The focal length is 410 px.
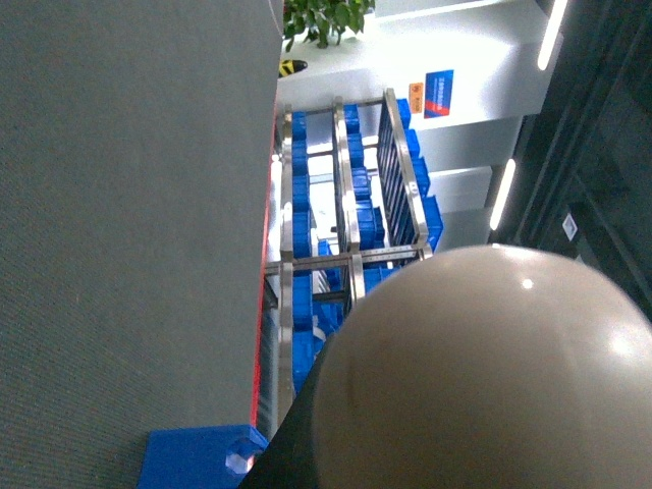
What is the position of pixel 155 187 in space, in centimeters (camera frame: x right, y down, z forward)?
(-16.5, -5.9, 37.0)

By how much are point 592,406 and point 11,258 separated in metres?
0.256

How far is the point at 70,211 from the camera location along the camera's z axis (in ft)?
0.843

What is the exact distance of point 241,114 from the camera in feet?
2.324

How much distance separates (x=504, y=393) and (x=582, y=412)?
1.2 centimetres

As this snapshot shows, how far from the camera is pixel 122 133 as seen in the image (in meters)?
0.328

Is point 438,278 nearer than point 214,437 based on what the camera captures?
Yes

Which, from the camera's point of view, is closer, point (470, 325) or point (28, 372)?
point (470, 325)

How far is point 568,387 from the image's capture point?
0.222 feet

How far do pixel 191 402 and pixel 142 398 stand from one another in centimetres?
8.2

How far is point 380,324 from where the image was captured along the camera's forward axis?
8.3cm

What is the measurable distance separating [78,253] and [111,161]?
0.280 feet

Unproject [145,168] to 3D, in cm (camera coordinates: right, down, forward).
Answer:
(-16.8, -7.4, 35.8)

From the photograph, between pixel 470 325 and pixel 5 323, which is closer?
pixel 470 325

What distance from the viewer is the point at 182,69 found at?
47.5cm

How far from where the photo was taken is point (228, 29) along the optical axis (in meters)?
0.697

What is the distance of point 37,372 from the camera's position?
0.217 meters

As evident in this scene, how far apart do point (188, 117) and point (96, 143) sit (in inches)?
7.73

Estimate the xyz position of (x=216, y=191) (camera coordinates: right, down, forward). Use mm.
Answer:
(-157, -81, 535)

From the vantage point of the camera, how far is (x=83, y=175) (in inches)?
10.78

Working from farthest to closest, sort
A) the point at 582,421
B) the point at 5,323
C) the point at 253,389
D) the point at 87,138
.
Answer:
the point at 253,389
the point at 87,138
the point at 5,323
the point at 582,421

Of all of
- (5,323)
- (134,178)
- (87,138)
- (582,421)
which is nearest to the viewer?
(582,421)
